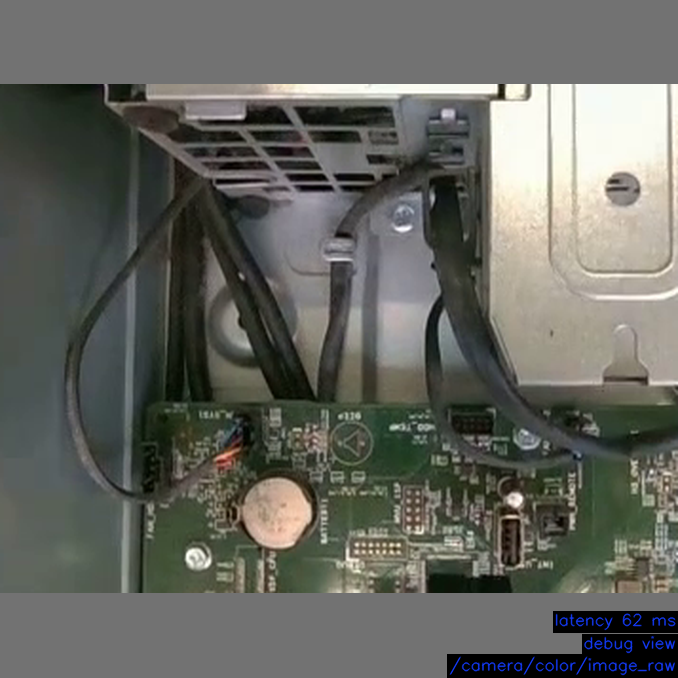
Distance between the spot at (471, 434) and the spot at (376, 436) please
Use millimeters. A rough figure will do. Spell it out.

Twenty-seven millimetres.

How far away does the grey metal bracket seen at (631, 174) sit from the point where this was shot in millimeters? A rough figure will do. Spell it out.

One hundred thirty-one millimetres.

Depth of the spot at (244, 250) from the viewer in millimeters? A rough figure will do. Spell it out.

Two hundred thirty millimetres.

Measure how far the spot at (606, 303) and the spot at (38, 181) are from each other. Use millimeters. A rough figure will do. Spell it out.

One hundred twenty-four millimetres.

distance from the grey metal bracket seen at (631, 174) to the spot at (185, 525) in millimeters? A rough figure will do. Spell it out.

One hundred fifty-nine millimetres.

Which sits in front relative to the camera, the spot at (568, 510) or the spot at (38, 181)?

The spot at (38, 181).

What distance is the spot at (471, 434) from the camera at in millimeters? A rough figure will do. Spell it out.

Two hundred fourteen millimetres.

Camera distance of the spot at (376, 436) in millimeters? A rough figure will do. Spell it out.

Two hundred eighteen millimetres.

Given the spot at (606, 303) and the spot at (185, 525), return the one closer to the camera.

The spot at (606, 303).

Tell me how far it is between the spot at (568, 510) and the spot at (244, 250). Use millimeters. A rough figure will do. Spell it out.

One hundred twenty-two millimetres.

